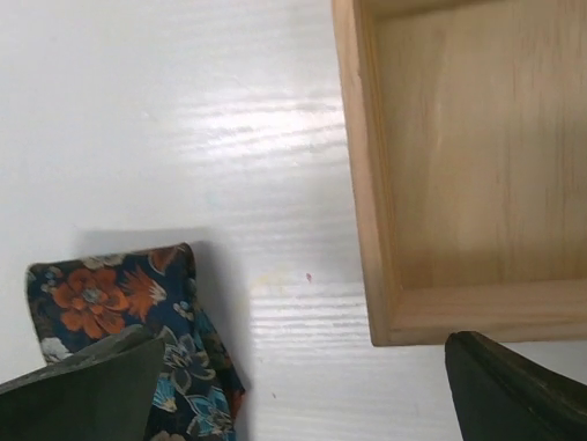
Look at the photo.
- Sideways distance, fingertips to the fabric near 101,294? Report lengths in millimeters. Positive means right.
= -84
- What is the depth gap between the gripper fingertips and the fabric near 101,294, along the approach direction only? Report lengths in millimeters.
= 44
